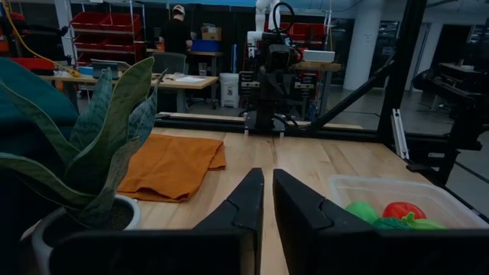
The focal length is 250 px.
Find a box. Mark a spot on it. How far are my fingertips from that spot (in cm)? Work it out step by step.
Where the fingertips would meet: at (269, 183), depth ≈ 11.0 cm
Box: at (211, 31), depth ≈ 424.4 cm
Forward = object depth - fingertip depth = 424.4 - 11.0 = 413.4 cm
Right of the fingertips ≈ -61.1 cm
Down from the fingertips ≈ -189.0 cm
Straight-line distance = sqrt(forward^2 + right^2 + down^2) = sqrt(413.4^2 + (-61.1)^2 + (-189.0)^2) = 458.6 cm
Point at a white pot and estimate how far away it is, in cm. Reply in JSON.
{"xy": [43, 249], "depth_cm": 21.2}
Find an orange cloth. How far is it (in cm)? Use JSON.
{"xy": [172, 161], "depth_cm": 53.2}
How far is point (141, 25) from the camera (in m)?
4.332
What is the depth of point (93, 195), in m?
0.210
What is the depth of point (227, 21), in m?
4.261
